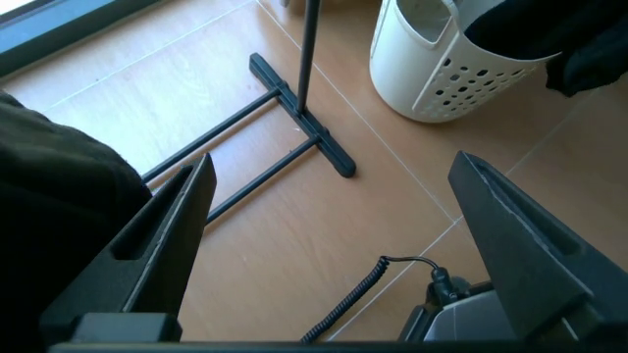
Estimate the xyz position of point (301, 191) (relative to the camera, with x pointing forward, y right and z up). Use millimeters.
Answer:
(804, -23, -38)

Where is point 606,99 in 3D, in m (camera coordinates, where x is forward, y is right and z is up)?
(0.902, 0.847, 0.221)

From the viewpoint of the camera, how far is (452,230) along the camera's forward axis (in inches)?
30.64

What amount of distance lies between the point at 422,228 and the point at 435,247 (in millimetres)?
52

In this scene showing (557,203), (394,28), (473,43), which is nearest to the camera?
(473,43)

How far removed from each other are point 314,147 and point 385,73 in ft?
0.842

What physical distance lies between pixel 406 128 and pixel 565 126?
44.4 cm

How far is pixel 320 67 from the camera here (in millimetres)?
927

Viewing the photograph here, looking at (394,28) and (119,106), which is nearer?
(394,28)

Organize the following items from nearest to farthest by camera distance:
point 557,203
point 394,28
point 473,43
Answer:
point 473,43 → point 394,28 → point 557,203

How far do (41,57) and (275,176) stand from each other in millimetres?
719

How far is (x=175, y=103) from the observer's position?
0.876m

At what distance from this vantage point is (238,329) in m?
0.706

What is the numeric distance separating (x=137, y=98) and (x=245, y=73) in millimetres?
305

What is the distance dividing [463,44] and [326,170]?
415 mm

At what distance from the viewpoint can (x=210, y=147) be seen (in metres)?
0.827

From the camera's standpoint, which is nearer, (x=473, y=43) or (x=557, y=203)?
(x=473, y=43)

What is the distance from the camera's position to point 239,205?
0.788 metres

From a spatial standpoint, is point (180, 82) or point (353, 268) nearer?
point (353, 268)

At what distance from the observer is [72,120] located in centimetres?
84.6

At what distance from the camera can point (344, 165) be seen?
2.643ft

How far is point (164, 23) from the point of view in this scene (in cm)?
94.2

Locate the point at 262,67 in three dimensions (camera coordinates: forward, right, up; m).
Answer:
(0.878, -0.133, 0.302)
